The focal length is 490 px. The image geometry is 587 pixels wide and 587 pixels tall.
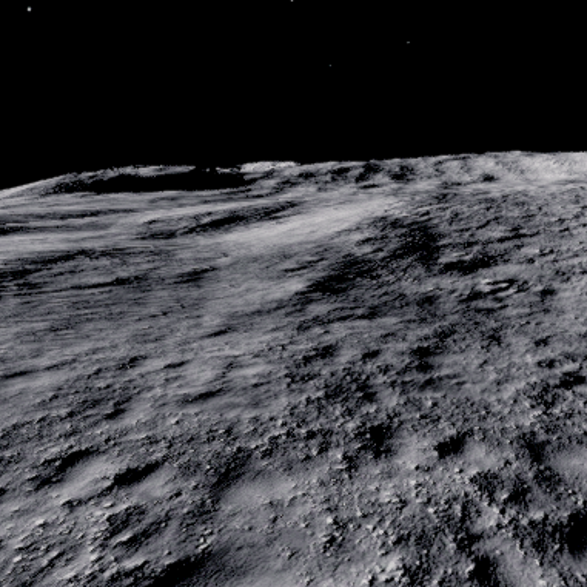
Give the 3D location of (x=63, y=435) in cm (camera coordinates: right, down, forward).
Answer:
(-327, 196, 778)

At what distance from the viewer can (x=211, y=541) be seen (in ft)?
17.8

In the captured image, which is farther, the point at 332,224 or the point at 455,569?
the point at 332,224

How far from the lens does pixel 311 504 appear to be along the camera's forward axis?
595 centimetres

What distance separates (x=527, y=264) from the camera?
1979cm

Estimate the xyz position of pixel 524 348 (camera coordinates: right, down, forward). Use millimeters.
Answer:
(5266, 1210, 11179)

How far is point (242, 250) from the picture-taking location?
2568 cm

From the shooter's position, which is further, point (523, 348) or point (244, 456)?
point (523, 348)

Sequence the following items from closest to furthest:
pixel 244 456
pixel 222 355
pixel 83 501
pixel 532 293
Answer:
pixel 83 501 → pixel 244 456 → pixel 222 355 → pixel 532 293

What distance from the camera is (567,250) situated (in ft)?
71.1

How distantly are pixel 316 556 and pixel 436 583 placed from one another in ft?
3.67

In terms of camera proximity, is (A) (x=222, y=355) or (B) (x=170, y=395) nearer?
(B) (x=170, y=395)

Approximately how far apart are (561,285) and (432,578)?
14.5 m

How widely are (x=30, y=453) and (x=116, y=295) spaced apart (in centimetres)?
1047

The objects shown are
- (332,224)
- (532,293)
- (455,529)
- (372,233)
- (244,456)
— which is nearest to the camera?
(455,529)

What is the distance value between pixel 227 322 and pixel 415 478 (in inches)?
334

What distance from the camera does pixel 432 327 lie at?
13200 millimetres

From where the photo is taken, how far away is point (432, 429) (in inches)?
300

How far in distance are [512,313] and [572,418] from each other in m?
6.70

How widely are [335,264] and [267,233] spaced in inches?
472

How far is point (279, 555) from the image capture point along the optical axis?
519 centimetres

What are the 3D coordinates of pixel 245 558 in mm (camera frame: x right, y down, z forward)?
(-422, 2440, 5170)

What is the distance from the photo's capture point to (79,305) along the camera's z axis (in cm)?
1583
